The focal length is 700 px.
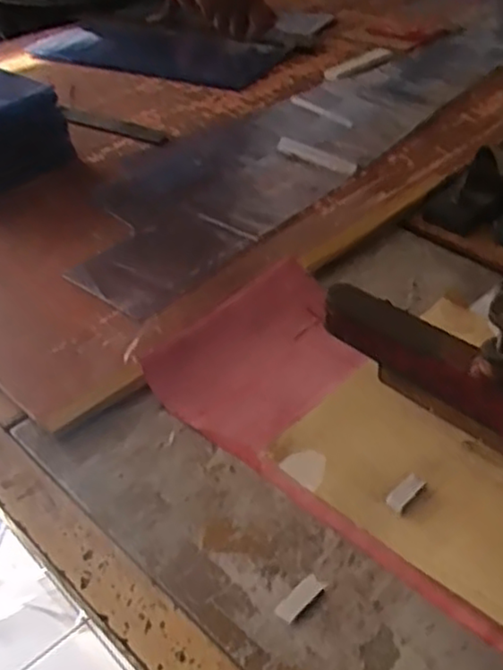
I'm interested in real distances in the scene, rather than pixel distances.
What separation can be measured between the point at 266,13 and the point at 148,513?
820 mm

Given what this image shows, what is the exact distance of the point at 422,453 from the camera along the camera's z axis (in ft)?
1.528

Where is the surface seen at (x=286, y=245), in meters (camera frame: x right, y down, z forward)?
(0.032, -0.081, 0.635)

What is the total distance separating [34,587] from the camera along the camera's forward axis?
141.4 cm

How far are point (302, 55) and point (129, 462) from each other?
0.738 metres

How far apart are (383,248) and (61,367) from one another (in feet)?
1.021

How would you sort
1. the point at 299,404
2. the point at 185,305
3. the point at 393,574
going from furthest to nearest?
the point at 185,305, the point at 299,404, the point at 393,574

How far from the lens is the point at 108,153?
0.824 metres

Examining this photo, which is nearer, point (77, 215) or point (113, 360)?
point (113, 360)

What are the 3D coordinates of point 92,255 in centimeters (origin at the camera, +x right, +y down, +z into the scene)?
(-14.5, -7.3, 65.3)

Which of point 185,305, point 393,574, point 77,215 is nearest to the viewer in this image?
point 393,574

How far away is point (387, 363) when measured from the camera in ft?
1.524

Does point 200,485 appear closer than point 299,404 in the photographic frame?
Yes

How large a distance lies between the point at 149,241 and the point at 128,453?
25.1cm

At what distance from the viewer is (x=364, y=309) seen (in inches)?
17.85

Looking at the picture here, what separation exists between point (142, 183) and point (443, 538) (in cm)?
52.0

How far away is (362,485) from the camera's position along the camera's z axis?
1.485ft

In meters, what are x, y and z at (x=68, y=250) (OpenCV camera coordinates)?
(-0.170, -0.079, 0.666)

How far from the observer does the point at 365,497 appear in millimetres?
445

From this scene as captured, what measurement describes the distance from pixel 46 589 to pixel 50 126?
1.008 m

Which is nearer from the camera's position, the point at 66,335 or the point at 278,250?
the point at 66,335

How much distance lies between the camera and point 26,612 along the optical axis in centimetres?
136.8

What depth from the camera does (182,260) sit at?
0.629 m
